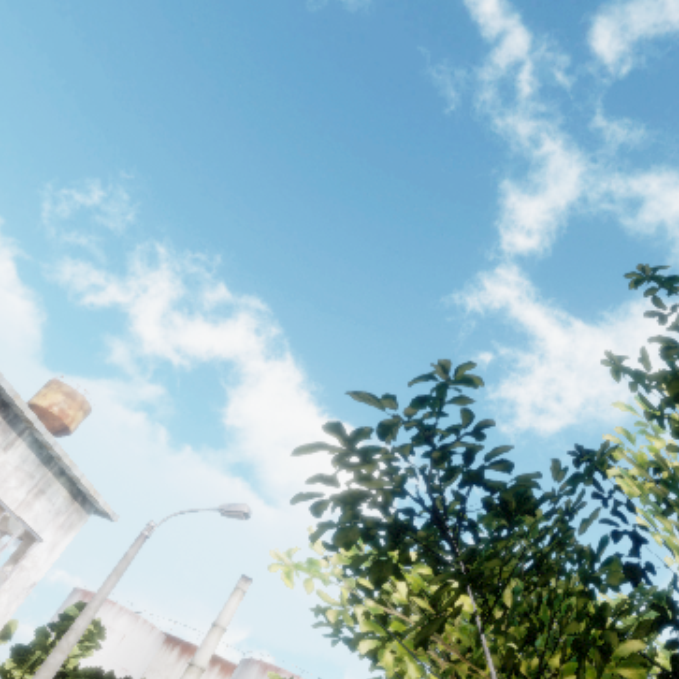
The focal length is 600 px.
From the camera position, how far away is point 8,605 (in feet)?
60.5

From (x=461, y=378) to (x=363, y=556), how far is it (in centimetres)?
150

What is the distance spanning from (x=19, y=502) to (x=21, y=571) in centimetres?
237

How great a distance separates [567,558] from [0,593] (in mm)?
19784

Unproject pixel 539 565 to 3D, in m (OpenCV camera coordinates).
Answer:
(1.14, 1.30, 3.14)

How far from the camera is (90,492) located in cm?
2017

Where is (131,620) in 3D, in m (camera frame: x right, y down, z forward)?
(-24.89, 34.68, 71.67)

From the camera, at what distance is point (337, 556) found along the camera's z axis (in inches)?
144

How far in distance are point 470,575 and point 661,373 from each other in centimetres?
160

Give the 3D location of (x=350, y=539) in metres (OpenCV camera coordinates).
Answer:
(0.08, 1.16, 3.28)

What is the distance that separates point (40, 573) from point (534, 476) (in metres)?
20.6

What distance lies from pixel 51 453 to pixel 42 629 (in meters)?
30.8

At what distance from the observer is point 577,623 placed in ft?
9.74

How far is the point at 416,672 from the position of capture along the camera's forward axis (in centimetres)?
298

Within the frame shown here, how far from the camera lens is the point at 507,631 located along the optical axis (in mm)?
4029

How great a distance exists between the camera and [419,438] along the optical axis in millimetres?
2831

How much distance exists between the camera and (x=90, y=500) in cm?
2081

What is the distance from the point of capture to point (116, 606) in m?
71.8
